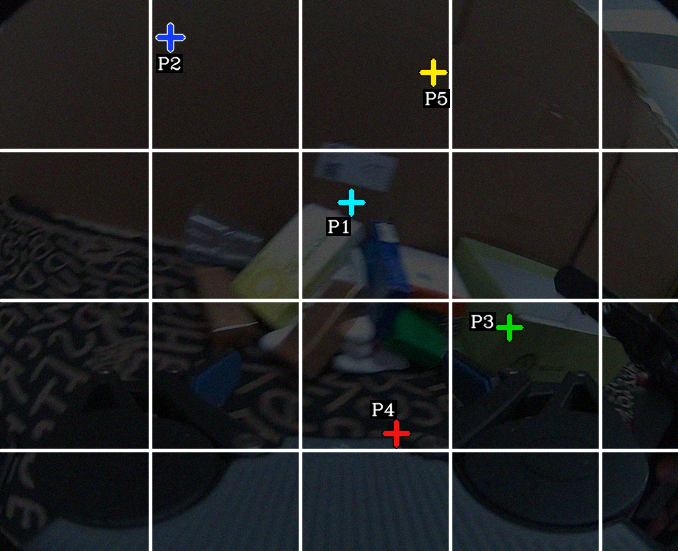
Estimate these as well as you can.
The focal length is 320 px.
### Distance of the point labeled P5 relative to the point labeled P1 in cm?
16.8 centimeters

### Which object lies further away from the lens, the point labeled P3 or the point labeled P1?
the point labeled P1

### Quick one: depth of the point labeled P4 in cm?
20.5 centimeters

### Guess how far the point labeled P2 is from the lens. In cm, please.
21.0 centimeters

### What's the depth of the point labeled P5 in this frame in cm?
25.7 centimeters

